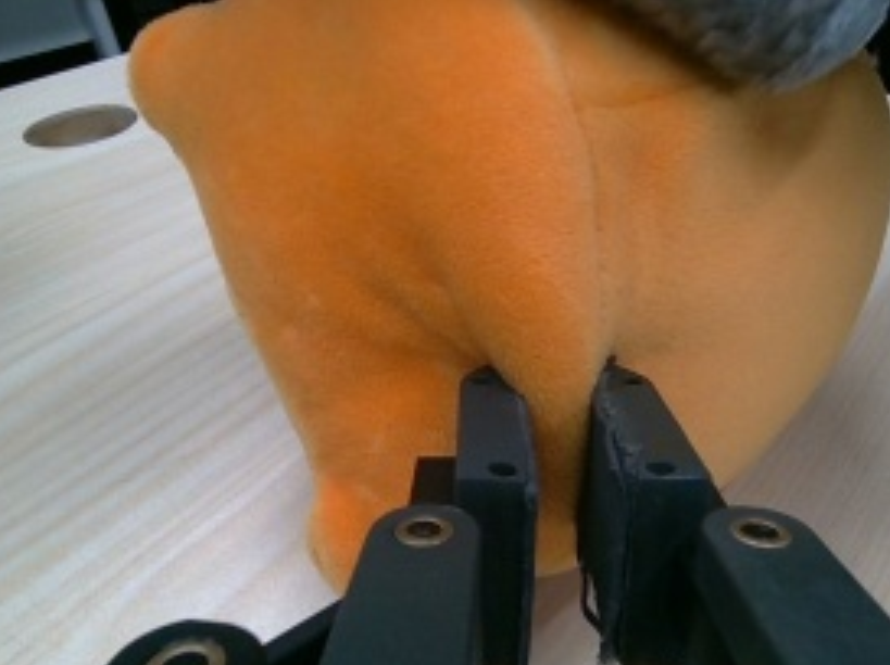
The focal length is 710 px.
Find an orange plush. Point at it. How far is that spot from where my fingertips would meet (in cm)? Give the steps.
Where the fingertips would meet: pixel (549, 434), depth: about 11.4 cm
Orange plush: pixel (516, 210), depth: about 9.6 cm
Forward = object depth - fingertip depth = 9.6 - 11.4 = -1.8 cm
Right of the fingertips: about -0.6 cm
Down from the fingertips: about -3.1 cm
Total distance = sqrt(forward^2 + right^2 + down^2) = sqrt((-1.8)^2 + (-0.6)^2 + (-3.1)^2) = 3.6 cm
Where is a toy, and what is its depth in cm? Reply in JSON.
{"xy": [565, 396], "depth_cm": 9.1}
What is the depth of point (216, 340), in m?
0.203
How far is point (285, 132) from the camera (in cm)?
10.5
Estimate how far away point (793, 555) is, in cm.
6.5
